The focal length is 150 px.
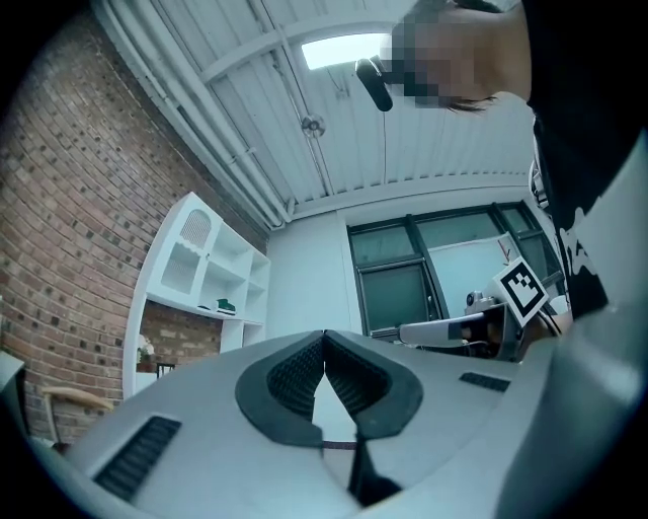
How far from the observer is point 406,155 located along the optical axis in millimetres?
1560

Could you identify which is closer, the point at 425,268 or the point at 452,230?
the point at 425,268

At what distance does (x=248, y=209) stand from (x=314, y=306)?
1415mm

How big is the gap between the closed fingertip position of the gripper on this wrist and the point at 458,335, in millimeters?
133

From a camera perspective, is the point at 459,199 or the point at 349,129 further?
the point at 459,199

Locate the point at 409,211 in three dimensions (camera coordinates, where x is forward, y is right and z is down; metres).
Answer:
(1.988, 1.221, -0.674)

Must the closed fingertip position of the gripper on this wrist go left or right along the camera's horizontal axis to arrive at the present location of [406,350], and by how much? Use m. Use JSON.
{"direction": "right", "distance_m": 0.035}

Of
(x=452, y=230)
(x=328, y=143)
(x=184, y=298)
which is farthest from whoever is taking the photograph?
(x=452, y=230)

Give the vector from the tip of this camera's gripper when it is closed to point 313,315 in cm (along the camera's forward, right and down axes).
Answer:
(139.0, -12.4, 53.5)

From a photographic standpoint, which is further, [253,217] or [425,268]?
[253,217]

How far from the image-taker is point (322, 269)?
172.3 cm

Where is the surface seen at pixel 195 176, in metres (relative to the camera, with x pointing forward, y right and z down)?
(1.037, -1.157, -0.731)

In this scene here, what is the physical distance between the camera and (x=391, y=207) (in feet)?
6.30

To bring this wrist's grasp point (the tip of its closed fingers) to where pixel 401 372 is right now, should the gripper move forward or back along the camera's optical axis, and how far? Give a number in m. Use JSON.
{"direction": "back", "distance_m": 0.058}

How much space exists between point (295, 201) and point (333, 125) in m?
1.15

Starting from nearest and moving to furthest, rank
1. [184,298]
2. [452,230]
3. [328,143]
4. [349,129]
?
[184,298], [349,129], [328,143], [452,230]

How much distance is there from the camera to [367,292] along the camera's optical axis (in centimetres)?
183.9

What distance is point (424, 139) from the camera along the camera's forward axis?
1.34 meters

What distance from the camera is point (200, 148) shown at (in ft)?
3.12

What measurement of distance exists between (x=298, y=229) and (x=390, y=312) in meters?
1.62

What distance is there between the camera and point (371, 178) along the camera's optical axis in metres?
1.87

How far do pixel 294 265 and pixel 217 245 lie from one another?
0.90 meters

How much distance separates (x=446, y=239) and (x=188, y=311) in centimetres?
290.8

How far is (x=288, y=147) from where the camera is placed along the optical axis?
57.14 inches

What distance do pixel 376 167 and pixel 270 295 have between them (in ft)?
6.73

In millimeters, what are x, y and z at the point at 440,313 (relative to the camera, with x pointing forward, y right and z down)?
(1383, 1270, 609)

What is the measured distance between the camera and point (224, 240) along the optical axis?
116.6cm
